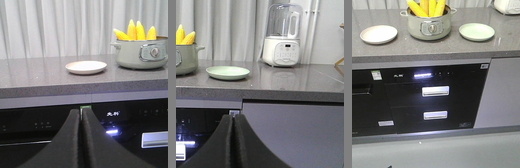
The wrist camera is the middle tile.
The physical length of the white blender at column 281, row 37 comes to roughly 36.4 centimeters.
Looking through the camera, the white blender at column 281, row 37 is about 113.7 centimeters away.
The white blender at column 281, row 37 is approximately 21.5 centimeters in width.
